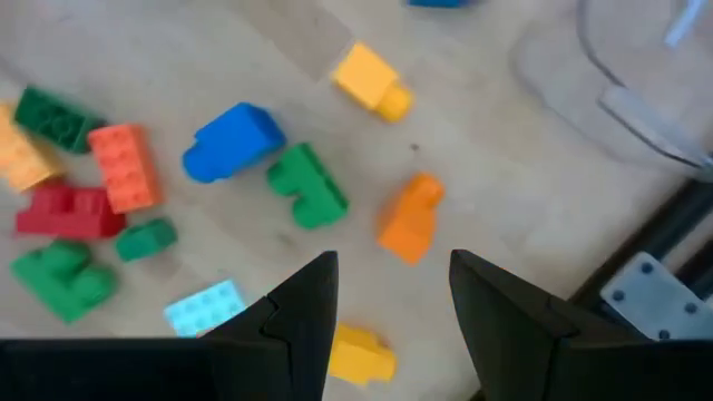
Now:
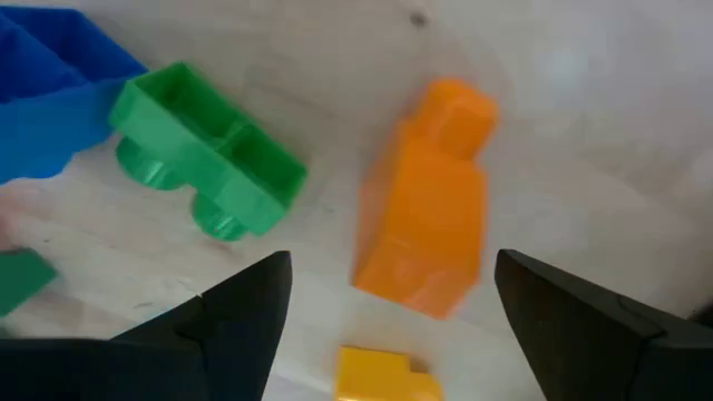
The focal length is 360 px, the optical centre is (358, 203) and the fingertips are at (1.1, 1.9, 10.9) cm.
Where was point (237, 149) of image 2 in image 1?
[324, 183]
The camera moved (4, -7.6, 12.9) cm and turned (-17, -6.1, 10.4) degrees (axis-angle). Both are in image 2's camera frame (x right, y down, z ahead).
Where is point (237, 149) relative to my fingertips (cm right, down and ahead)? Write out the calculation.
Match in image 1: (324, 183)
Lens distortion: small
With the camera's turn undone = (324, 183) rotated by (17, 6.1, -10.4) degrees = (348, 75)
Shift in x = 348 - 237 = 111 px
Pixels from centre = 348 - 358 = -10 px
Depth = (focal length · move right - pixels from centre · move ahead) / shift = (360 · 4 - (-10) · 12.9) / 111 = (1440 - (-129)) / 111 = 1569 / 111 = 14.1 cm
Right of the camera = (x - centre x) · depth / focal length = (237 - 358) · 14.1 / 360 = -4.7 cm
Down from the camera = (y - centre y) · depth / focal length = (149 - 203) · 14.1 / 360 = -2.1 cm
Offset = (right, down, depth) - fingertips = (-4.7, -2.1, 14.1) - (1.1, 1.9, 10.9) = (-5.8, -4.0, 3.2) cm
Would closing now pinch that exact spot? no
